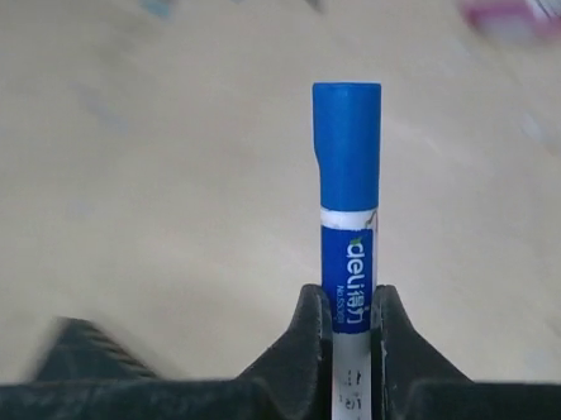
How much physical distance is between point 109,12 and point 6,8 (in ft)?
0.412

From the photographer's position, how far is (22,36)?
52.4 centimetres

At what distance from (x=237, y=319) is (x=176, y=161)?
127 mm

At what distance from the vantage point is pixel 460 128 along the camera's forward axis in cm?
32.2

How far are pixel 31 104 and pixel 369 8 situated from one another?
0.297m

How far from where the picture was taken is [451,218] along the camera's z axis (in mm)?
310

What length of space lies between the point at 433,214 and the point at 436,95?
7.7 cm

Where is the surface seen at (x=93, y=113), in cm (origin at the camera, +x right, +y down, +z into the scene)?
(-14.5, -7.7, 45.8)

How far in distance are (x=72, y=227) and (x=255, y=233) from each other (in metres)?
0.153

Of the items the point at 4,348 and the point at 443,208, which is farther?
the point at 4,348

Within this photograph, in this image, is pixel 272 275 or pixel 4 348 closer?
pixel 272 275

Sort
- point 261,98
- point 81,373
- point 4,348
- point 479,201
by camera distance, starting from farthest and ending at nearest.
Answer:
point 4,348 > point 261,98 > point 81,373 > point 479,201

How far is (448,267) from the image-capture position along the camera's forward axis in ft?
0.992

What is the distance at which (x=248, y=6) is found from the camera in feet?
1.379

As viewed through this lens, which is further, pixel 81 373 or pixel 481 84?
pixel 81 373

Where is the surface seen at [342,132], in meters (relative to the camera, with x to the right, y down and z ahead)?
(0.015, -0.019, 0.130)

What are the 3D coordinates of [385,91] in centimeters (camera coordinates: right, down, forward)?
(6.9, -7.7, 35.1)

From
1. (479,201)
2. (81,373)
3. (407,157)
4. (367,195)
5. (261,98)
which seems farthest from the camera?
(261,98)

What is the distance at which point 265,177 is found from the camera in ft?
1.220

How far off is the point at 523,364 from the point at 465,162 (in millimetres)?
119

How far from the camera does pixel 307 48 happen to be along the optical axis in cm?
38.7

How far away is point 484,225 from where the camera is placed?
30.0cm

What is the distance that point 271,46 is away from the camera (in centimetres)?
40.1
